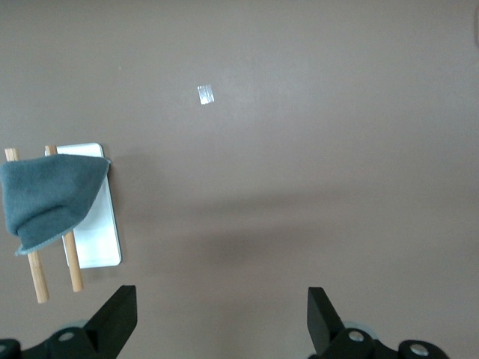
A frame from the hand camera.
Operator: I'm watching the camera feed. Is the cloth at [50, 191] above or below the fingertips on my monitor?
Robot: The cloth at [50, 191] appears above the fingertips in the shot.
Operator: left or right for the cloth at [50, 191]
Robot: Left, no doubt.
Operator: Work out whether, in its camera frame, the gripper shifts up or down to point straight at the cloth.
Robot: Shift up, then it points at the cloth.
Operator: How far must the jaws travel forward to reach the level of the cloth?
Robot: About 266 millimetres along the axis.
